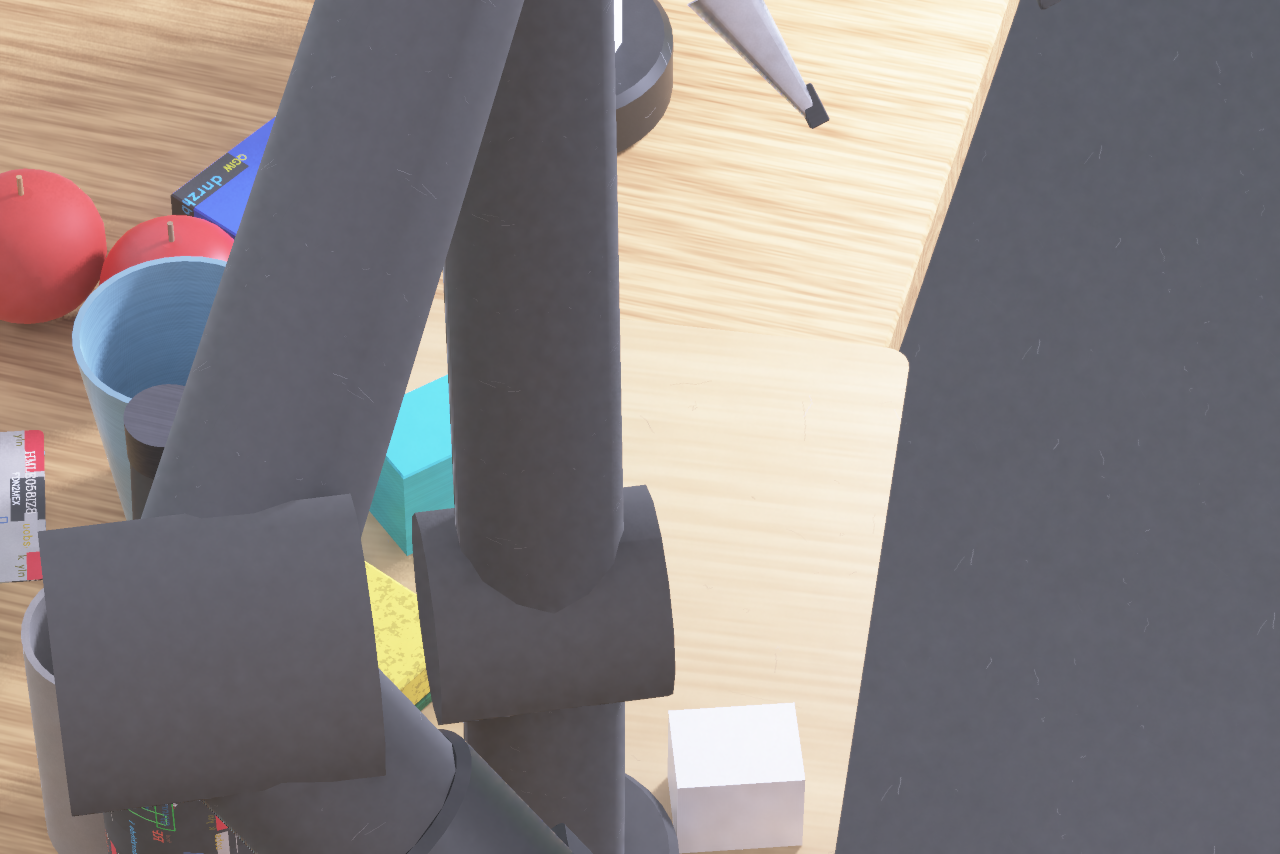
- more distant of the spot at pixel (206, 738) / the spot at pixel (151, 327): The spot at pixel (151, 327)
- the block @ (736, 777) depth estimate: 6.2 feet
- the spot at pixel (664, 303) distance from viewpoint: 7.0 feet
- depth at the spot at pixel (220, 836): 5.9 feet
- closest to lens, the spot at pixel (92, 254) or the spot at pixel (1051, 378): The spot at pixel (92, 254)
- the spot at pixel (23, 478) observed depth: 6.8 feet
